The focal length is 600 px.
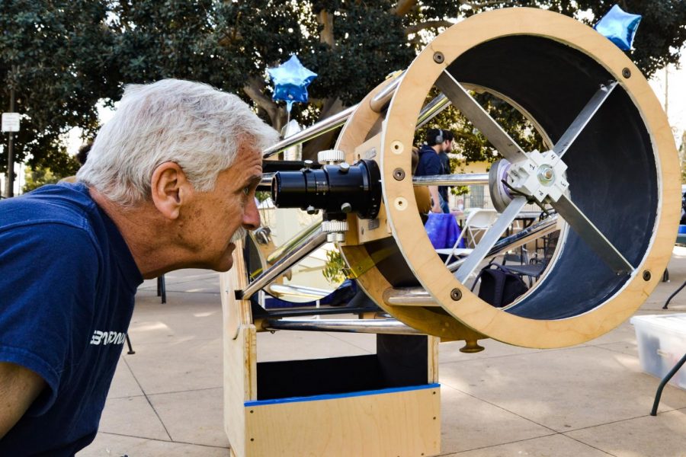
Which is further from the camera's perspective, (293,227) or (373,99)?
(293,227)

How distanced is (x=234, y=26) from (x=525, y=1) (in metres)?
4.98

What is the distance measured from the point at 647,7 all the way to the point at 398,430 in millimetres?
10642

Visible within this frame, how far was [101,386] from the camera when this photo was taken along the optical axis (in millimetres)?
1161

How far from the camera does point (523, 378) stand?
11.9 ft

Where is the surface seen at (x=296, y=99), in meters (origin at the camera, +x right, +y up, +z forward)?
(-0.61, 1.70, 7.84)

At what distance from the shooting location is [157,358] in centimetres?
417

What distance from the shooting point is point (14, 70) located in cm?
1055

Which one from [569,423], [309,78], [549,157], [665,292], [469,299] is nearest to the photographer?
[469,299]

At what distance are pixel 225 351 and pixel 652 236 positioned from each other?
2.03m

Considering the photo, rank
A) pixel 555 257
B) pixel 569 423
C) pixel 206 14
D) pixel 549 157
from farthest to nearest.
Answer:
pixel 206 14 → pixel 569 423 → pixel 555 257 → pixel 549 157

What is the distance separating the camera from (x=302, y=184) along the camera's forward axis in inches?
44.9

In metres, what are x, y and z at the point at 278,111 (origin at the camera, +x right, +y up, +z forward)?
(-1.23, 2.23, 11.36)

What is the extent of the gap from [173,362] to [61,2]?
874cm

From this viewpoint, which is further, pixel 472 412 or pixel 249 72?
pixel 249 72

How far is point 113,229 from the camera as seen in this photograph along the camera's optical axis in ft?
3.37

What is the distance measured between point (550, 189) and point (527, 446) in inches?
77.0

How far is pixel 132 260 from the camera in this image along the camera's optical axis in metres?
1.05

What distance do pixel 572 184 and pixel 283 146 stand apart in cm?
83

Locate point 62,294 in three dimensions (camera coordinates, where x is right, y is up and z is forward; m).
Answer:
(-0.38, -0.09, 0.81)

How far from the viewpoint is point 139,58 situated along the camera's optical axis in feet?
32.1

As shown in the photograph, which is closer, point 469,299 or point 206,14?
point 469,299

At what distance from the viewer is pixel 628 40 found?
5.74 m
